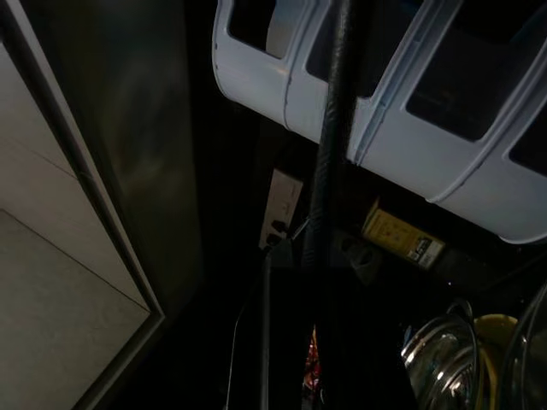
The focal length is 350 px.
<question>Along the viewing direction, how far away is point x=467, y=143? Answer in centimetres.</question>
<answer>30.8 cm</answer>
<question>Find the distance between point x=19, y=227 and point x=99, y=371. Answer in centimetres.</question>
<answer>40.1 cm</answer>
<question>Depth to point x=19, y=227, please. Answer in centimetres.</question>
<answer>86.3 cm</answer>
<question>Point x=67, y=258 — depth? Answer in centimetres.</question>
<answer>86.5 cm</answer>
